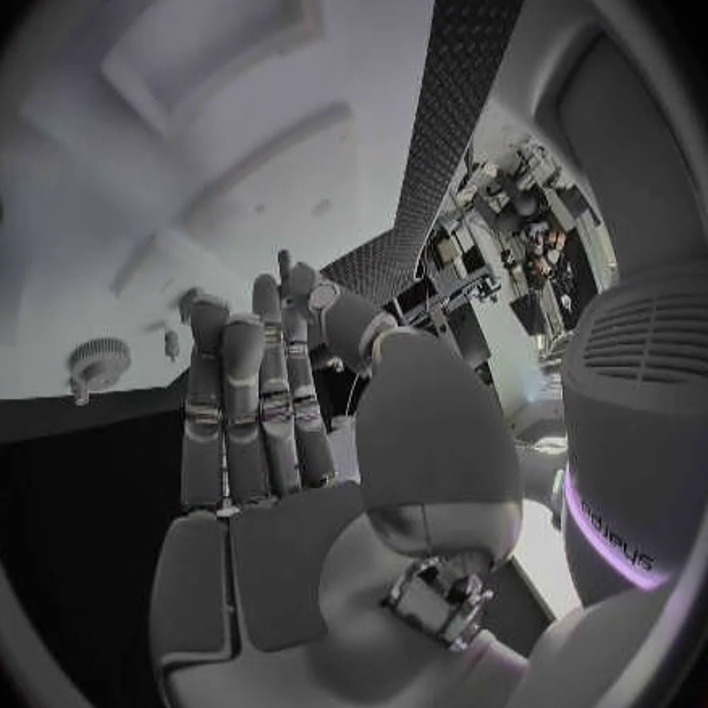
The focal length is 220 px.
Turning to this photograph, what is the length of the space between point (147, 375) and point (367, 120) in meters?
0.321

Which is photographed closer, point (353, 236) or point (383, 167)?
point (383, 167)

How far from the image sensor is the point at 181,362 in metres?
0.235

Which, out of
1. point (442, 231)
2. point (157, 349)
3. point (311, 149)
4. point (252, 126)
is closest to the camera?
point (252, 126)

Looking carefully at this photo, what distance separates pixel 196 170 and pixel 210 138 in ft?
0.055

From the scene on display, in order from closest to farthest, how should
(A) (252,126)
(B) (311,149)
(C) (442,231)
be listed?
(A) (252,126) → (B) (311,149) → (C) (442,231)

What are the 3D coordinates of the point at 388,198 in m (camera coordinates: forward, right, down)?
(0.193, 0.036, -0.124)

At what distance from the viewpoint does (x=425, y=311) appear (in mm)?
1224

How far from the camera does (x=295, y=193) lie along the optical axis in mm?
127

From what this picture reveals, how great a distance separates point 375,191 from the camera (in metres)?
0.175

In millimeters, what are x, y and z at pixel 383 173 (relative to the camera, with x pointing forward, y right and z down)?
(158, 27, -121)

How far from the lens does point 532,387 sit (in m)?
3.076

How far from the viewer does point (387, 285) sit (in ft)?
1.623

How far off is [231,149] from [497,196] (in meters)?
3.028

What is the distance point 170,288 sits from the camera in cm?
12.7

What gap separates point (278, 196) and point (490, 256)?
322.7 centimetres

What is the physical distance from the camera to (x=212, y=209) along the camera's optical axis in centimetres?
10.0

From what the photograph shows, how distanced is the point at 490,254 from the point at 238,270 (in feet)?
10.615

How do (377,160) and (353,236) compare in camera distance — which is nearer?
(377,160)

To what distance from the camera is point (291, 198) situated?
12.9cm

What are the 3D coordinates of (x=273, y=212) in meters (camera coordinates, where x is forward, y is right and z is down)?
(0.131, -0.055, -0.079)

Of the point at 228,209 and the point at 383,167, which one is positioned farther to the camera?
the point at 383,167

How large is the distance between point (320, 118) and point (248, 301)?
175 mm
